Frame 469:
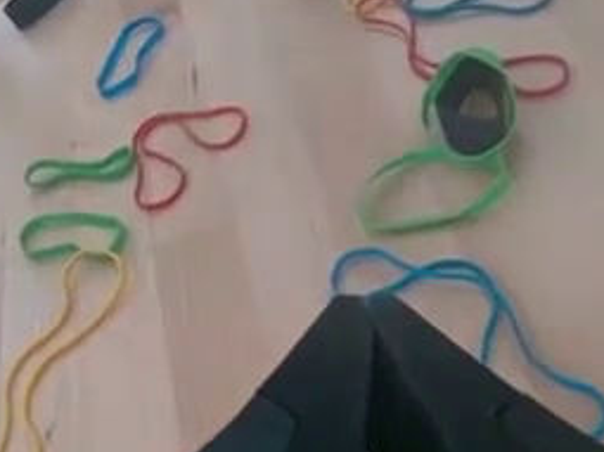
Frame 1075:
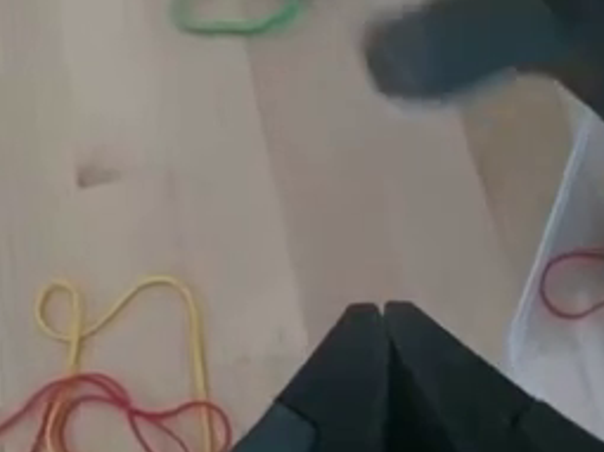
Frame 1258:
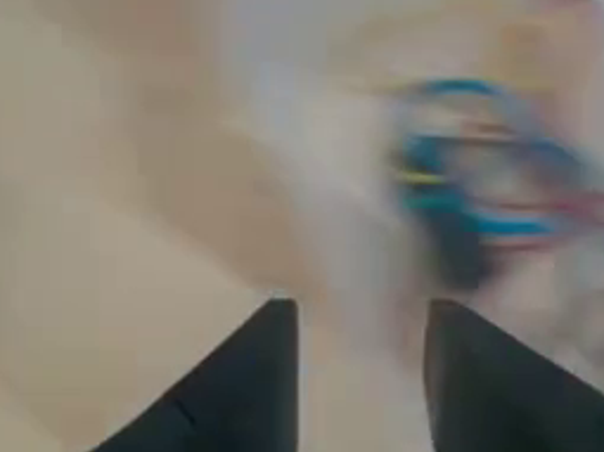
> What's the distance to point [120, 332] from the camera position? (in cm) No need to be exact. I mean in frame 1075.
about 35 centimetres
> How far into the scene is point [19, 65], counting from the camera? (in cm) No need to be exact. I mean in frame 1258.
about 31 centimetres
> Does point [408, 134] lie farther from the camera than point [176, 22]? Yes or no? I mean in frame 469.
no
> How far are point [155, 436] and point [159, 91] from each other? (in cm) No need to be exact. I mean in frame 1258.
about 25 centimetres
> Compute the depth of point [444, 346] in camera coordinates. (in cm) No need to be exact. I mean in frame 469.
about 9 centimetres
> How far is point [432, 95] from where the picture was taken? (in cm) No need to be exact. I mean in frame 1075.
about 19 centimetres
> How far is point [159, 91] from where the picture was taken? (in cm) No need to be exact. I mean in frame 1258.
about 30 centimetres
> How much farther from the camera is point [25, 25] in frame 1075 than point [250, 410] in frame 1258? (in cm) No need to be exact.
34 centimetres
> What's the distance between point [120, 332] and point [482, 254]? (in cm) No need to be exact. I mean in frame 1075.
about 17 centimetres
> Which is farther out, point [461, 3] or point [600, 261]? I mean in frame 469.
point [461, 3]
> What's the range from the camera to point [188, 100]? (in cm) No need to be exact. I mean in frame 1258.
about 30 centimetres
